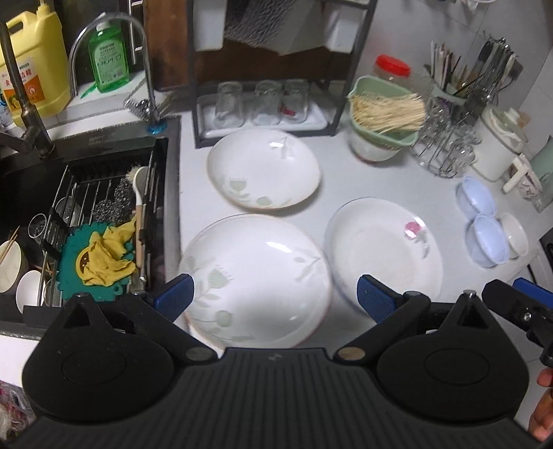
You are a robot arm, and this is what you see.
<question>Range to point (249,199)? Round it. Tell me briefly.</question>
<answer>Along the camera's viewing axis, point (249,199) is 0.40 m out.</answer>
<question>whats closer to the camera point (130,316) or point (288,159)
Tell me briefly.</question>
<answer>Weighing point (130,316) against point (288,159) for camera distance, the nearer is point (130,316).</answer>
<question>Between point (297,92) and point (326,46), what's closest to the camera? Tell me briefly.</question>
<answer>Looking at point (297,92) and point (326,46), what sits nearer the lens is point (326,46).</answer>
<question>how far away is point (450,70) from the camera in this shot
Round it. Tell me briefly.</question>
<answer>From the viewpoint of this photo, point (450,70) is 0.47 m away.</answer>
<question>Between point (249,199) and point (288,159), how far is it? Round it. Tell me briefly.</question>
<answer>The real-world distance between point (288,159) and point (249,199) is approximately 0.12 m.</answer>
<question>How far is point (164,218) from where the picture was taken? Round it. Tell me briefly.</question>
<answer>Seen from the camera, point (164,218) lies at a depth of 0.36 m.</answer>
